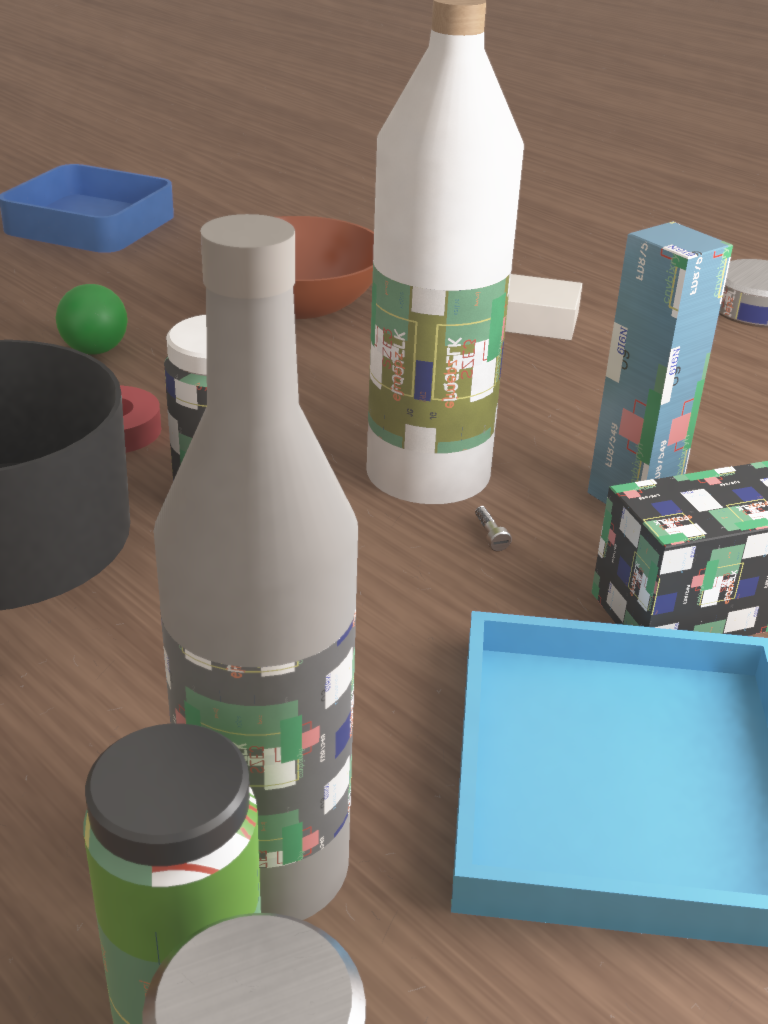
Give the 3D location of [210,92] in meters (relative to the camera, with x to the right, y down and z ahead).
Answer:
(-0.247, -0.597, 1.668)

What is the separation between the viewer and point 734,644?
646 millimetres

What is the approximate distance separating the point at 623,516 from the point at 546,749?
0.14 m

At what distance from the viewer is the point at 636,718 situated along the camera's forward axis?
0.62 metres

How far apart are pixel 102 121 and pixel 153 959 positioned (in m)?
1.33

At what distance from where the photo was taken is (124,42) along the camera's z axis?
1908mm

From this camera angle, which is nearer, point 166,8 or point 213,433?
point 213,433

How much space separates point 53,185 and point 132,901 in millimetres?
1017

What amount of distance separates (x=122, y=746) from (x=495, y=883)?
186mm

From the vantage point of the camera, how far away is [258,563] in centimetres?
40.6

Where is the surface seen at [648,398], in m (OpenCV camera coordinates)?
(0.167, -0.072, 0.740)

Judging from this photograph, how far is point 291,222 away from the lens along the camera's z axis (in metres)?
1.10

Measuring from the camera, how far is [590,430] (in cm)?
89.0

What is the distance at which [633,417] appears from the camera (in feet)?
2.48

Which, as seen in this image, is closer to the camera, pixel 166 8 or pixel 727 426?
pixel 727 426

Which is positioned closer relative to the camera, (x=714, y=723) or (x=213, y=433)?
(x=213, y=433)

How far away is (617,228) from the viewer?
4.137 ft

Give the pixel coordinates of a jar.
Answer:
(166, 849)
